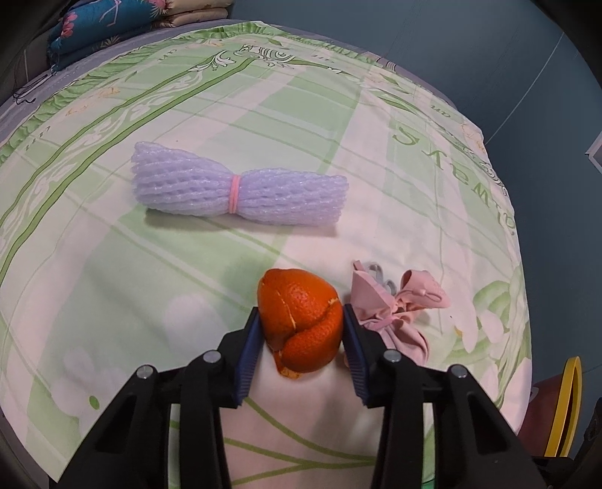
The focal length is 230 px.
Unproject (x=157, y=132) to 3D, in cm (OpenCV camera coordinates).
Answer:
(-15.9, -13.7, 19.3)

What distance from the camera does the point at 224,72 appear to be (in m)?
0.295

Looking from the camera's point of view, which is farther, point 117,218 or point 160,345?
point 117,218

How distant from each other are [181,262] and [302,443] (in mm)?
133

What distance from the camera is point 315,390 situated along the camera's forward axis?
11.9cm

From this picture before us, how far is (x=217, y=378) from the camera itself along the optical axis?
6.9cm

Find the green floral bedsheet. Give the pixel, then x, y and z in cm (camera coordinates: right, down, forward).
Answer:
(112,282), at (-12.2, 1.7, 11.2)

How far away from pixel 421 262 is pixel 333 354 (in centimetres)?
13.5

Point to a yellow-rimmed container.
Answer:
(564, 406)

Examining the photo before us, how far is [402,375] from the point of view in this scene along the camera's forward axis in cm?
6.6

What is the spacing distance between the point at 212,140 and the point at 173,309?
173mm

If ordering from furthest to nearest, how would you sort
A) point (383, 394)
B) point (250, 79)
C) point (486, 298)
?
point (250, 79), point (486, 298), point (383, 394)

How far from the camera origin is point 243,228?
0.158 metres

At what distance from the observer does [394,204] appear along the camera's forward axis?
22.2cm

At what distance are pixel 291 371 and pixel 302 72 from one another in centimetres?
48.6

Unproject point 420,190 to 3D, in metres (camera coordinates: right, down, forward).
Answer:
(0.148, -0.082, 0.252)

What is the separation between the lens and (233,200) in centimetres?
14.0

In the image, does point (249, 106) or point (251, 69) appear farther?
point (251, 69)

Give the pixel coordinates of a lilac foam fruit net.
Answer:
(236, 196)

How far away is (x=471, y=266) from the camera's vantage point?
21.5 centimetres

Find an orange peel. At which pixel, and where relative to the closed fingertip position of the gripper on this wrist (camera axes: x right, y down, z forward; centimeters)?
(301, 320), offset (0.0, -0.6, -2.9)
